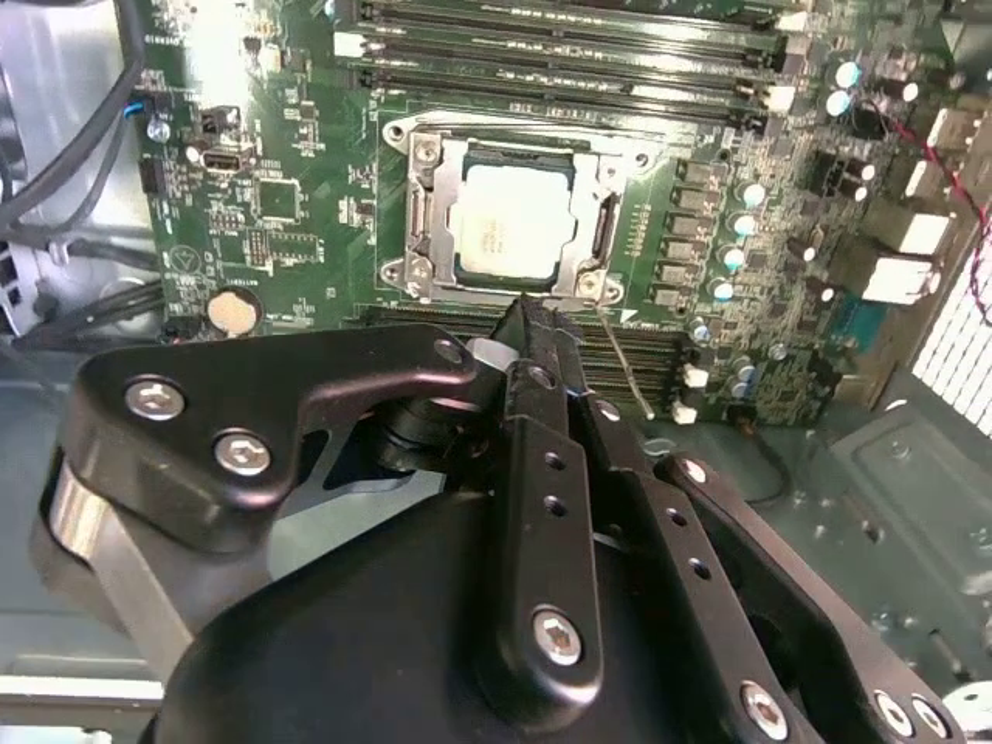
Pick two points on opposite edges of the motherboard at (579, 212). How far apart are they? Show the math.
Physical size ≈ 30.5 cm
Endpoints: (151, 212), (949, 212)
Apparent size = 949 - 151 = 798 px
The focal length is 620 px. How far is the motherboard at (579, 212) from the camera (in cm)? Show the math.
Distance = focal length · physical size / apparent size = 620 · 30.5 / 798 = 23.7 cm
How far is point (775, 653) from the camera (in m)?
0.094
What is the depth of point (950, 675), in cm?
17.6
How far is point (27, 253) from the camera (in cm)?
26.2
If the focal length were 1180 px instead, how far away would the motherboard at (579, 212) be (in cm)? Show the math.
Distance = focal length · physical size / apparent size = 1180 · 30.5 / 798 = 45.1 cm
